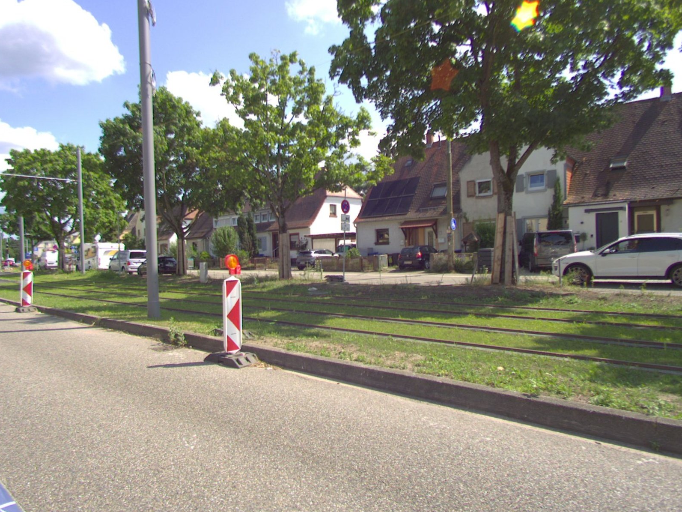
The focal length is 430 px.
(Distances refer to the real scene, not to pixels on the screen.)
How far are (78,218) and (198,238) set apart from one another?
14.3 metres

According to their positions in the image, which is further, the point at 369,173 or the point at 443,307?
the point at 369,173

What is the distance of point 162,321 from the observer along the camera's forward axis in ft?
31.4

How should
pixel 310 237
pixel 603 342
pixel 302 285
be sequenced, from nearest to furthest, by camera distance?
1. pixel 603 342
2. pixel 302 285
3. pixel 310 237

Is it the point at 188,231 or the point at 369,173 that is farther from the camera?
the point at 188,231

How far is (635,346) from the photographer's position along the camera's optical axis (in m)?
6.62

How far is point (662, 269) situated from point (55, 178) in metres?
45.5

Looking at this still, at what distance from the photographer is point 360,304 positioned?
12602 millimetres

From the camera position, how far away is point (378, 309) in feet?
37.0

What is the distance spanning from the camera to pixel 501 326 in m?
8.67

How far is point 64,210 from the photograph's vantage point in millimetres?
39712

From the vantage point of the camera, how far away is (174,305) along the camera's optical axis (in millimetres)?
13664

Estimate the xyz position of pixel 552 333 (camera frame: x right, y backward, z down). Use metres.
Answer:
(3.51, -7.42, 1.27)

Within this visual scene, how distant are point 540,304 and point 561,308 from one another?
67 cm

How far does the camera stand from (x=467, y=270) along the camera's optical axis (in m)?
22.8

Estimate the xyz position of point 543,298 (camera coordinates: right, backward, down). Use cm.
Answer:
(538, -1185, 111)

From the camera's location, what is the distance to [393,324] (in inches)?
355

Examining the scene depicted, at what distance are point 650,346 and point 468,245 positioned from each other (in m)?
22.7

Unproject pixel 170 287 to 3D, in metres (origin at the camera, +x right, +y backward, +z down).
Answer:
(-8.94, -21.81, 1.61)

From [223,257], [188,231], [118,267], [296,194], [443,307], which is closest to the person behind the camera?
[443,307]

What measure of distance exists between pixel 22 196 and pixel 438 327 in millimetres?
44251

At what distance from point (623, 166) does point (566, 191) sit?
302 cm

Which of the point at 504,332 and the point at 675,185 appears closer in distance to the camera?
the point at 504,332
